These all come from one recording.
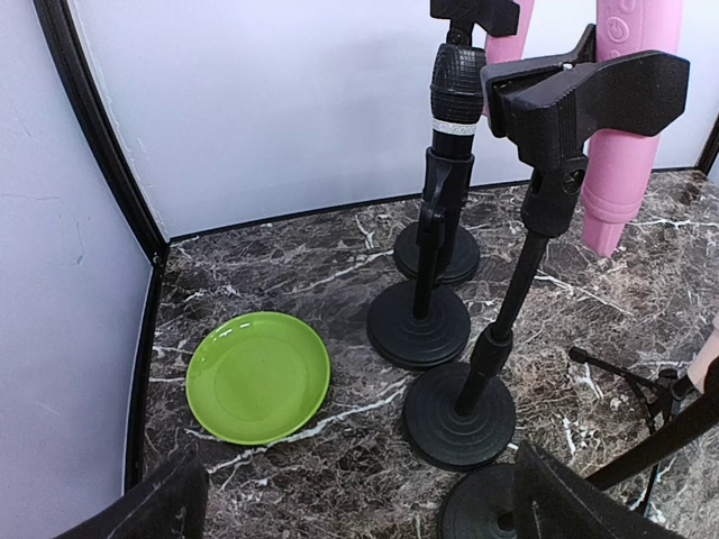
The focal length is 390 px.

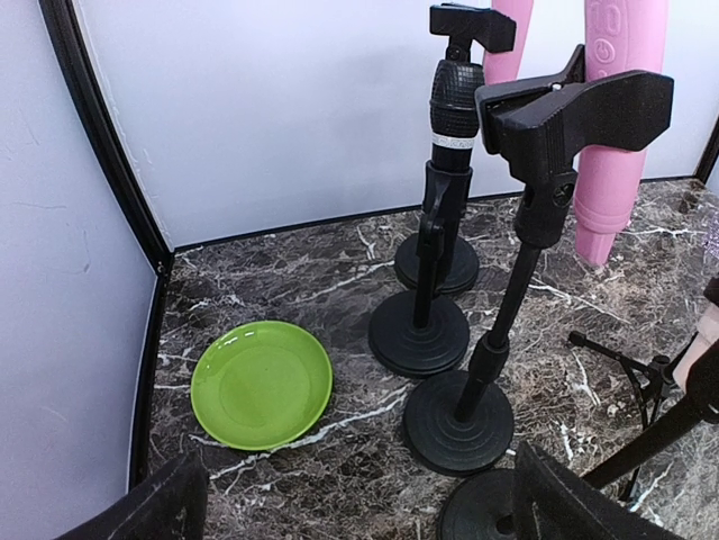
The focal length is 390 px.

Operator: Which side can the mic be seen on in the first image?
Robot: right
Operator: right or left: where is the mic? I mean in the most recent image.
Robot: right
